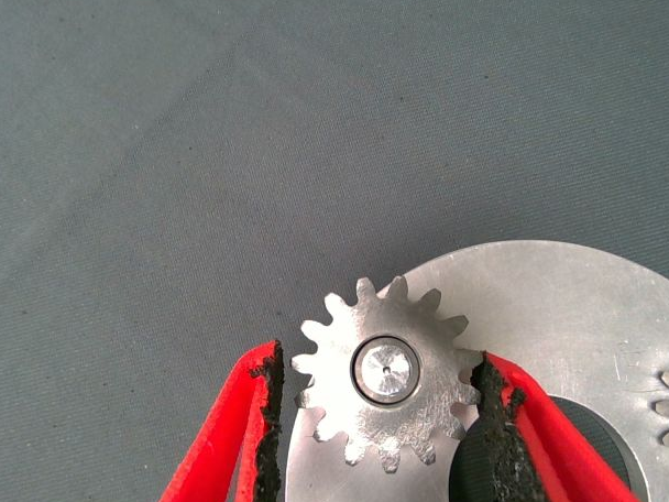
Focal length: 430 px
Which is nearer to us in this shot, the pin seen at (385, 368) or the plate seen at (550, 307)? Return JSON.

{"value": "pin"}

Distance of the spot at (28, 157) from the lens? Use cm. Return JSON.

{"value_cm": 14.4}

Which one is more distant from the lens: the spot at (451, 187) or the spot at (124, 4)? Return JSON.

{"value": "spot at (124, 4)"}

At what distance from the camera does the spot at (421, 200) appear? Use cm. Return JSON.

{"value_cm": 13.2}

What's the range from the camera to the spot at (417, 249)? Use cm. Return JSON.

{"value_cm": 12.9}

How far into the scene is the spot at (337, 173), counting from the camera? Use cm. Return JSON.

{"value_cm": 13.6}

